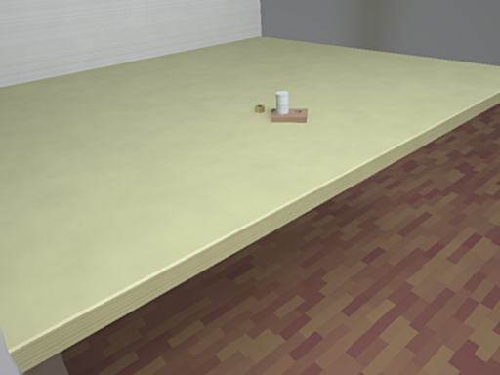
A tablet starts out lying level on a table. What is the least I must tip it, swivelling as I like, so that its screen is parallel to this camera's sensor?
60°
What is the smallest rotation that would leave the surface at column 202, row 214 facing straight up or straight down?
0°
